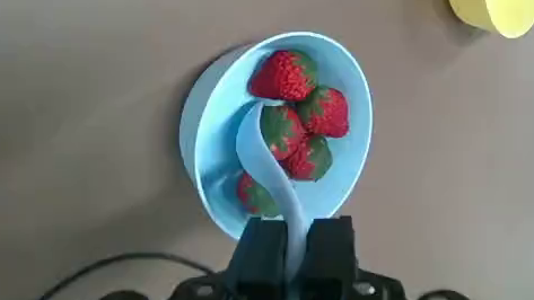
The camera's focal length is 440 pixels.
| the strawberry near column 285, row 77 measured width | 3.3 cm. |
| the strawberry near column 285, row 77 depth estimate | 24.4 cm. |
